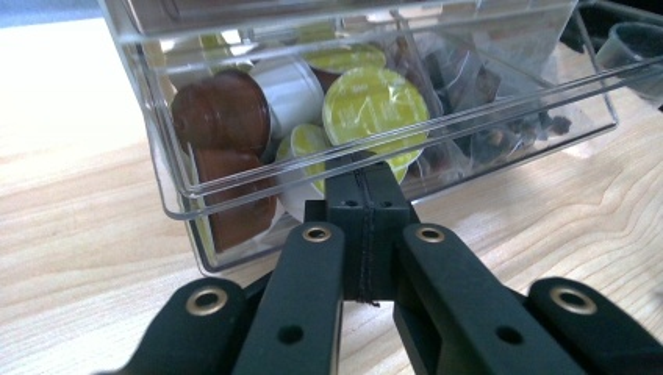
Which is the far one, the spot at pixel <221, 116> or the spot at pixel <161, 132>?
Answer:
the spot at pixel <221, 116>
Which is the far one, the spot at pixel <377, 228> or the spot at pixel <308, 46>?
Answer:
the spot at pixel <308, 46>
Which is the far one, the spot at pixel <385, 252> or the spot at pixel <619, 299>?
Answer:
the spot at pixel <619, 299>
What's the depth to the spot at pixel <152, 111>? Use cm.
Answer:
about 13.8 centimeters
